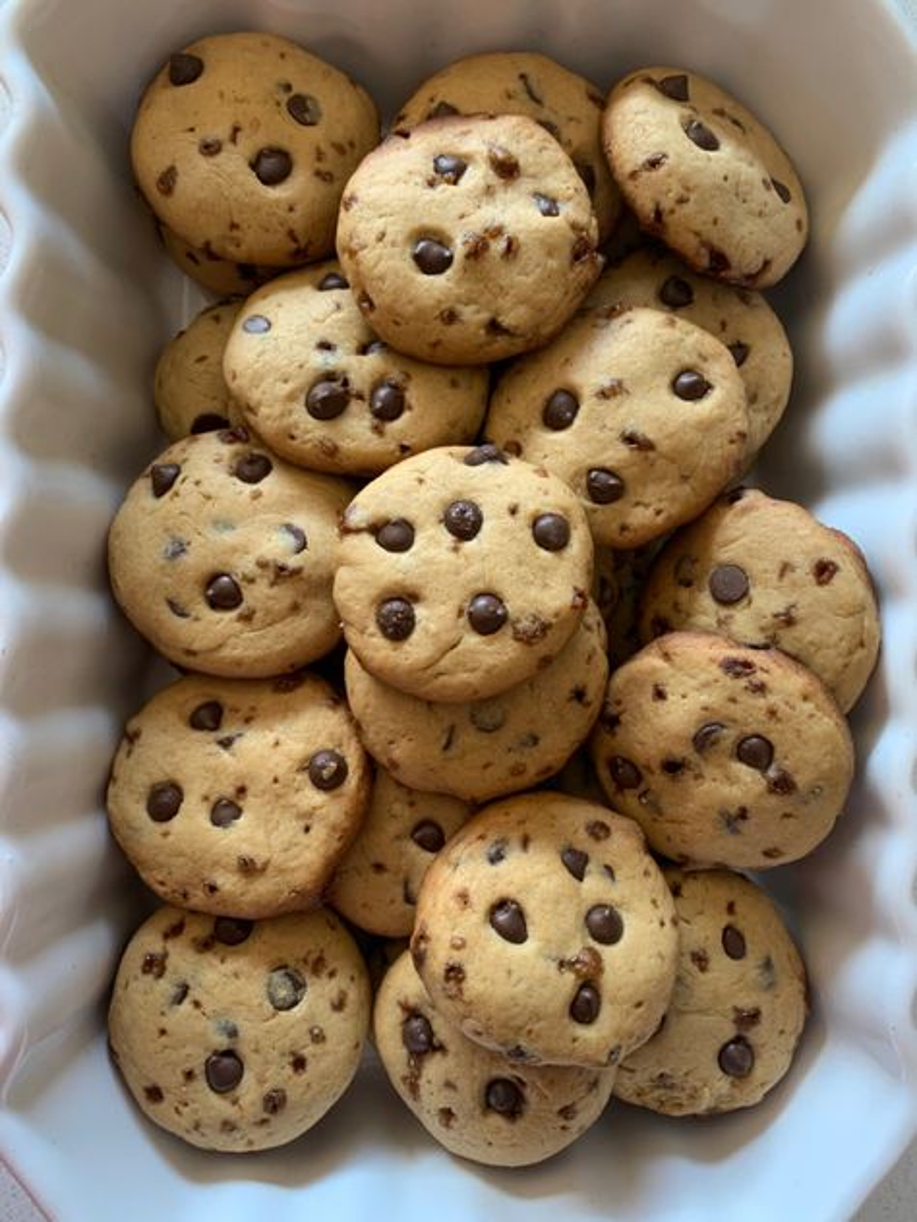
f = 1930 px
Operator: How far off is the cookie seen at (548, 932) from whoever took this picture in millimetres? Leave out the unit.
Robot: 432
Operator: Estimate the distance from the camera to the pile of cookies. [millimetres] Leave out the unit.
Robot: 430
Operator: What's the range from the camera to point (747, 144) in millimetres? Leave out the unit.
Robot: 472
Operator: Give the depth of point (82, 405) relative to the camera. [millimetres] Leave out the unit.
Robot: 464
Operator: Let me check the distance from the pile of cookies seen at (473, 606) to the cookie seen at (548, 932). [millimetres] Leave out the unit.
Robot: 75
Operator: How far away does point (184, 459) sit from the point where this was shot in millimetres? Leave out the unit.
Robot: 470
